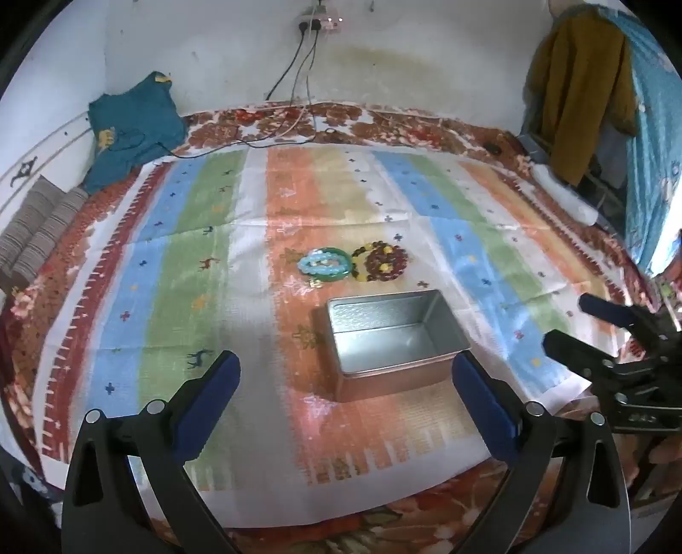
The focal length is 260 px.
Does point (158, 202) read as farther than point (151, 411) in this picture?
Yes

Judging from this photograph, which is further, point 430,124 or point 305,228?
point 430,124

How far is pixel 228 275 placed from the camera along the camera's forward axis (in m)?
0.350

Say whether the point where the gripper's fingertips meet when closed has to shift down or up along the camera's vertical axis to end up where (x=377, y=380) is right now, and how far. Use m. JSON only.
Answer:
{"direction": "down", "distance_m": 0.056}

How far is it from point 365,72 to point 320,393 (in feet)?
3.728

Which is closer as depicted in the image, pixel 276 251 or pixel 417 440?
pixel 417 440

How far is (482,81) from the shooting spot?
857 millimetres

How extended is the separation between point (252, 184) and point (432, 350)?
48.7cm

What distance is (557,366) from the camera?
298 millimetres

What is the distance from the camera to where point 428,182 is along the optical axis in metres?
0.647

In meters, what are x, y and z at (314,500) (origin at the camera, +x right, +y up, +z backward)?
(-0.028, -0.197, -0.173)

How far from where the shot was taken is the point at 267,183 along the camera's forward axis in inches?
21.09

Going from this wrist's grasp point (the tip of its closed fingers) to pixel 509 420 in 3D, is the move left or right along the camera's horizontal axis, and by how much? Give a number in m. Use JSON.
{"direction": "right", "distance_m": 0.051}

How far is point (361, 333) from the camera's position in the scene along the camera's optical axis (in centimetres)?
31.5

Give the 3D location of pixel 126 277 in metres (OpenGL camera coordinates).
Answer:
(-0.359, 0.006, -0.317)

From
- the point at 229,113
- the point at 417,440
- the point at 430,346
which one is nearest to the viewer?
the point at 417,440

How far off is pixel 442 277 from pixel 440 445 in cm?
26.0

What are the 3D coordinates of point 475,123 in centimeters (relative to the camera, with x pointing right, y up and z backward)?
(65.5, 80.2, -103.7)

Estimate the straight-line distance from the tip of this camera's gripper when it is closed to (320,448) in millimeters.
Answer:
152

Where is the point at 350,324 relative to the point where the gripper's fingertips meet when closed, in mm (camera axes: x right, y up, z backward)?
(6, -16, -176)

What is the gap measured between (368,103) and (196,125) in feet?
2.317

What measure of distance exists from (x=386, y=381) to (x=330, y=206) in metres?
0.368

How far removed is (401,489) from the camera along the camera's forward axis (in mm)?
183

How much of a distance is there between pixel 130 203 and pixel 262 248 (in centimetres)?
41.4

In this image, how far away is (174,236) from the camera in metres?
0.390

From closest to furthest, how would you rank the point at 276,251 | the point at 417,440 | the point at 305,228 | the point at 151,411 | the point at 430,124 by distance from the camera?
the point at 151,411
the point at 417,440
the point at 276,251
the point at 305,228
the point at 430,124

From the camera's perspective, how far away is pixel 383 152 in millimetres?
746
